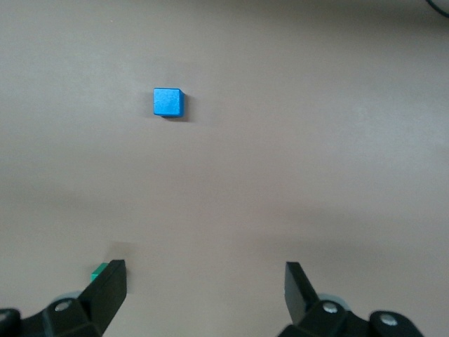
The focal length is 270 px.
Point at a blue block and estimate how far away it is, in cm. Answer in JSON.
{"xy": [169, 98], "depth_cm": 50.1}
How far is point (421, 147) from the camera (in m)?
0.558
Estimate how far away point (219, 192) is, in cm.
57.5
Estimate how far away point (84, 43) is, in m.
0.537
